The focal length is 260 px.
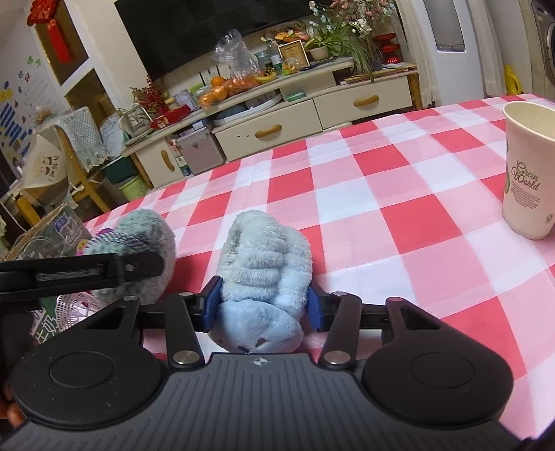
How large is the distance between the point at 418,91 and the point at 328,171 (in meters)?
1.192

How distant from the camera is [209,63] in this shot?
4.200 feet

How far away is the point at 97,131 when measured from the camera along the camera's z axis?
1445mm

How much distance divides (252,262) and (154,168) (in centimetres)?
146.7

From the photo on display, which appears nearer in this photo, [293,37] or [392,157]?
[392,157]

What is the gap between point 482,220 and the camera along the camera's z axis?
0.142 m

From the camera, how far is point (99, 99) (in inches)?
55.36

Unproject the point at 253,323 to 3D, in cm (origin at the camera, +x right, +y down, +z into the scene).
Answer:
(-0.4, 4.4, 10.3)

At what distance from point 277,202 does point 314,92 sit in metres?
1.077

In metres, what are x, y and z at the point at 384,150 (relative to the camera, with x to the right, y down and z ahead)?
(0.139, -0.080, 0.268)

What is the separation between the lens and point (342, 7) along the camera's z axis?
960mm

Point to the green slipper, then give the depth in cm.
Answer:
(146, 239), 17.5 cm

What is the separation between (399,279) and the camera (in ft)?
0.472

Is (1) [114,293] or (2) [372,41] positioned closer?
(1) [114,293]

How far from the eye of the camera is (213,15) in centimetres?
106.2

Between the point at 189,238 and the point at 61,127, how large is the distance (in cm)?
147.8

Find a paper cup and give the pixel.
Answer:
(527,170)

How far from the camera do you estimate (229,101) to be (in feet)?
3.795

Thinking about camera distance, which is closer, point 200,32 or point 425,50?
point 425,50
